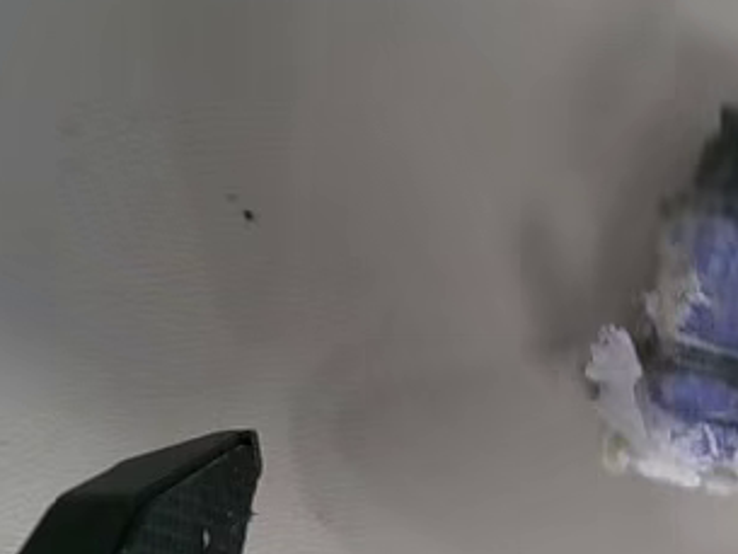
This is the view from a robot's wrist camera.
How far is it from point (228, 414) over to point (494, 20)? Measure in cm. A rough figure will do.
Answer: around 6 cm
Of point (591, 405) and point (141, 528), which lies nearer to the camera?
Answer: point (141, 528)
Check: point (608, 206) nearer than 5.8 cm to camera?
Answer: no
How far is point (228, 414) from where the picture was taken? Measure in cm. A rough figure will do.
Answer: around 12 cm
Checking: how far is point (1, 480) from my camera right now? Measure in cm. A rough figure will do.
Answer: around 12 cm
